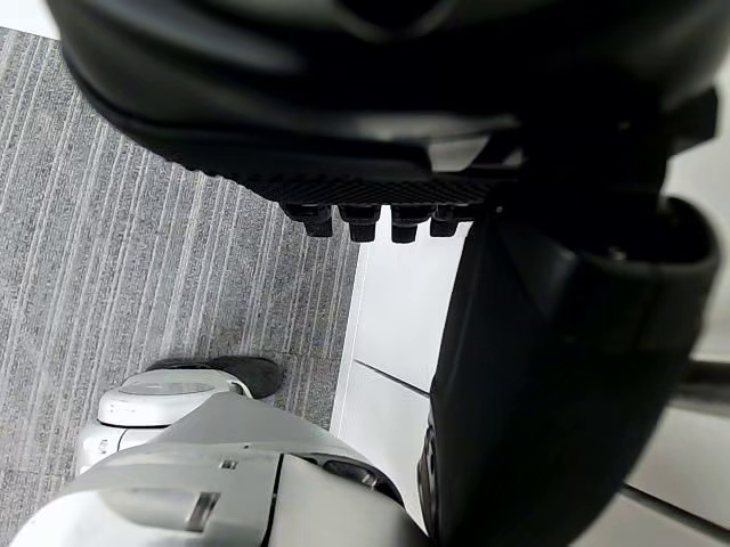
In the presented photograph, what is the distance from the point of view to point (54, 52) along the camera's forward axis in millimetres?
524

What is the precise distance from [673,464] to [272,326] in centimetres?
54.5

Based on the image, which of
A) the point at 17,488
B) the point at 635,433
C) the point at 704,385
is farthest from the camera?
the point at 17,488

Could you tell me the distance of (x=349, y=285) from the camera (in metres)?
0.611

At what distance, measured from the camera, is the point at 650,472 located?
0.112 m

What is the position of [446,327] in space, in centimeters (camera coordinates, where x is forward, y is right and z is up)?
(6.9, 1.4, -0.7)

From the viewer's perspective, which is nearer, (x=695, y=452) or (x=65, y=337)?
(x=695, y=452)

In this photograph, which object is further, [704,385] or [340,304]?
[340,304]

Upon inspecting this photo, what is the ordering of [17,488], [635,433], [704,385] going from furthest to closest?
[17,488], [704,385], [635,433]

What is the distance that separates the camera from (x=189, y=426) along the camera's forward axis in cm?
9.2

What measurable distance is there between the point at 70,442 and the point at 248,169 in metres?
0.680

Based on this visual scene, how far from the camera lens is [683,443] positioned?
105mm

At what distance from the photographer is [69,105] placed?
52.6 centimetres

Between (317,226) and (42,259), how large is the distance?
58.9 centimetres

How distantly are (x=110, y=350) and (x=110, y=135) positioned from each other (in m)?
0.338

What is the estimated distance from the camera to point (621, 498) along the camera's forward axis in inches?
4.63

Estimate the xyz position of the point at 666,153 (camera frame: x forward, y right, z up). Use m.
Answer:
(0.047, 0.040, 0.019)

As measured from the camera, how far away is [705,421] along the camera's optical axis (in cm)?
10.0

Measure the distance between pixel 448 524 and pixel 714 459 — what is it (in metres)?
0.097

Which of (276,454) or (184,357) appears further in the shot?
(184,357)

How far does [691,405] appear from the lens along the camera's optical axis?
0.104 m

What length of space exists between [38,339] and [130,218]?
0.221m

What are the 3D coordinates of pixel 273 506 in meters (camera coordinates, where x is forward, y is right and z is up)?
(0.051, -0.016, -0.032)
